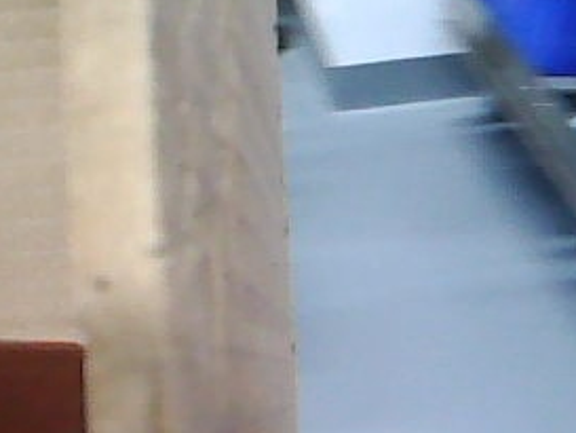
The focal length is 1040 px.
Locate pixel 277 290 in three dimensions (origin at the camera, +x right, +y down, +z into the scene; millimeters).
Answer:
(-2, 12, 173)

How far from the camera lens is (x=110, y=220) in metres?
0.07

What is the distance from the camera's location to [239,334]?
0.367 feet

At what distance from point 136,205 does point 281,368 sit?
10.3cm

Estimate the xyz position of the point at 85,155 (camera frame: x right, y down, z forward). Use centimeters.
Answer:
(-1.4, -0.4, 7.2)

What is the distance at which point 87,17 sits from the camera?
0.07 metres

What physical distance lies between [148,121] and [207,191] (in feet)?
0.08

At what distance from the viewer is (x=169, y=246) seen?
73mm

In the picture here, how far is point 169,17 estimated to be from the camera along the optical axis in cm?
8.3

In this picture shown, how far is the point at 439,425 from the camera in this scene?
112.5 cm

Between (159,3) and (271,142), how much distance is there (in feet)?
0.33

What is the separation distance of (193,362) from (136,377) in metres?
0.01

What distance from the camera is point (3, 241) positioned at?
11.24 inches

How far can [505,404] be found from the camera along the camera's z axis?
1133 millimetres

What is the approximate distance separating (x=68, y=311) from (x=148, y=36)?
8.51 inches

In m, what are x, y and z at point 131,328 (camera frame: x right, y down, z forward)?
(-0.010, 0.008, 0.069)

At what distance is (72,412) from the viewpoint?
0.642 ft
